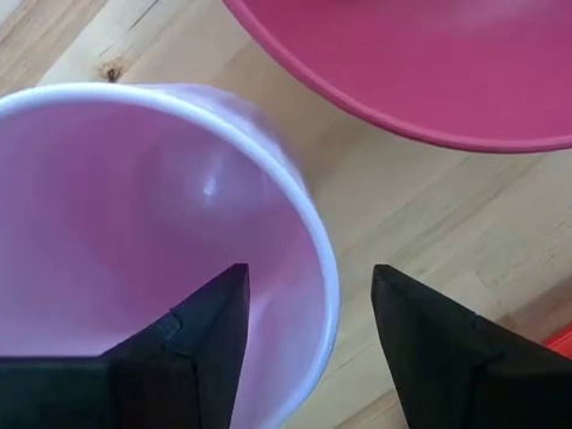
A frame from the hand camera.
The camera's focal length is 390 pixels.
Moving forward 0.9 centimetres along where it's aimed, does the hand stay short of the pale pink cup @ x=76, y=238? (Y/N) Y.
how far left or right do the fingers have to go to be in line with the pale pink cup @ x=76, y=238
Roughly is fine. 8 centimetres to the left to line up with the pale pink cup @ x=76, y=238.
